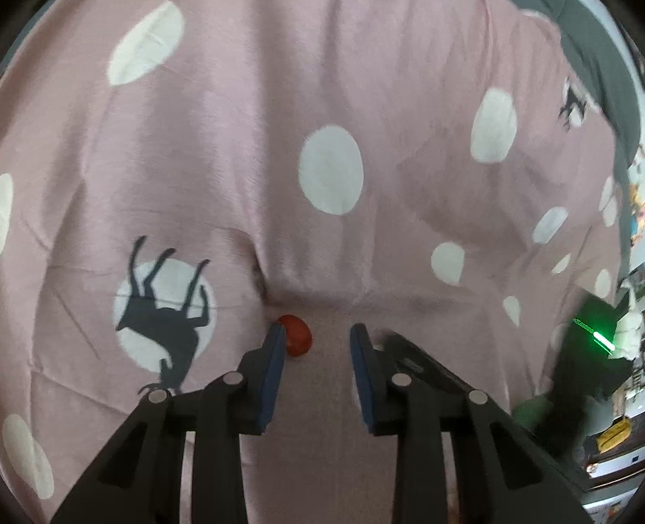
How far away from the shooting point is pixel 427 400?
0.211 feet

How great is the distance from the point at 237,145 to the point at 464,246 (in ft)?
0.933

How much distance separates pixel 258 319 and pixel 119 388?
107 millimetres

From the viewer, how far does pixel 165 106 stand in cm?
11.4

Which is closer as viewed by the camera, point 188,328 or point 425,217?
point 188,328

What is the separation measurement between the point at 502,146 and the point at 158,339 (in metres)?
0.319

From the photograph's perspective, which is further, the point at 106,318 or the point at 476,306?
the point at 476,306

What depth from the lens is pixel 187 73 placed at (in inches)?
4.37

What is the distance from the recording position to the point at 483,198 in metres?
0.230

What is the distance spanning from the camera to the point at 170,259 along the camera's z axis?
13.8 cm

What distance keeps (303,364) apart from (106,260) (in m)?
0.155

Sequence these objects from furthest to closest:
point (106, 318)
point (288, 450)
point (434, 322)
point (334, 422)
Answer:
point (434, 322), point (334, 422), point (288, 450), point (106, 318)

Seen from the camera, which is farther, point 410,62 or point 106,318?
point 410,62

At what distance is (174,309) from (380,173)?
0.653 ft

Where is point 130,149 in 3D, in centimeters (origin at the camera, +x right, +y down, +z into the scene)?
(-11.7, -6.9, 11.3)

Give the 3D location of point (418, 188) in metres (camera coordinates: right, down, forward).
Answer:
(0.094, -0.072, 0.231)

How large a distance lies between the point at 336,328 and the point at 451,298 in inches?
5.33

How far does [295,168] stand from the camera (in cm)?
16.6

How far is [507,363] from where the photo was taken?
0.280 m

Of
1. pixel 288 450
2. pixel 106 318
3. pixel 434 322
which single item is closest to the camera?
pixel 106 318

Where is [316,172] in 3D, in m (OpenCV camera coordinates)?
(-0.004, -0.065, 0.180)

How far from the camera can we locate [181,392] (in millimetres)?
121

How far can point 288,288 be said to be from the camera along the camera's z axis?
173 mm
